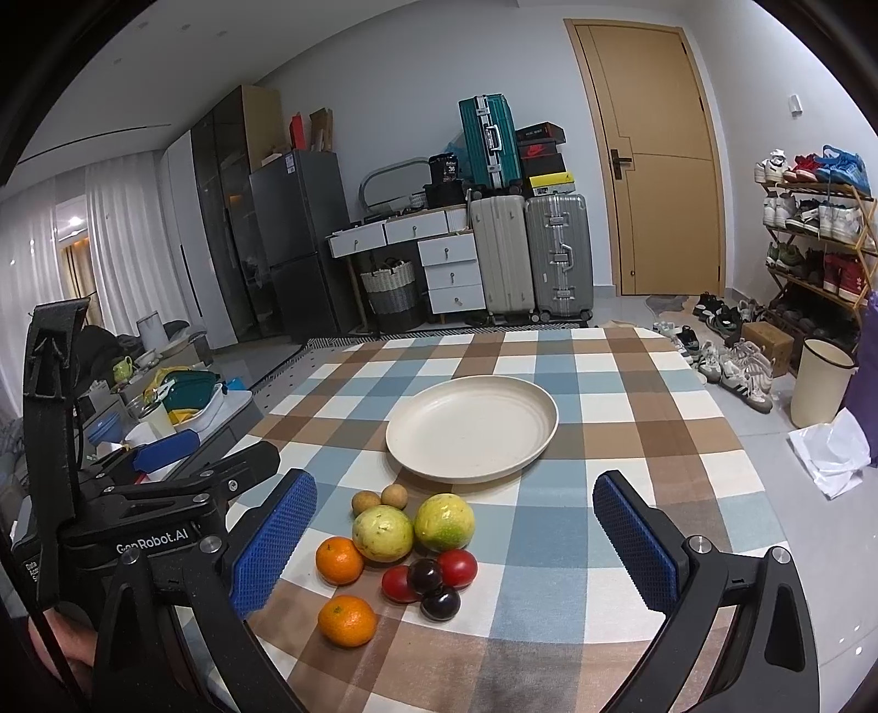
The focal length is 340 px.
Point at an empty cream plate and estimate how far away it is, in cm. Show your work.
Pixel: (472, 428)
Edges: (385, 443), (558, 417)
Span in pixels = √((558 - 385)² + (443 - 417)²) = 175 px
Physical span ≈ 22.4 cm
Distance = focal length × physical span / span in pixels = 340 × 22.4 / 175 = 43.5 cm
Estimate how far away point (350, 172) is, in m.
2.827
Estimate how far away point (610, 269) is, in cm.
280.9
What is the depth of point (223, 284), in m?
3.373
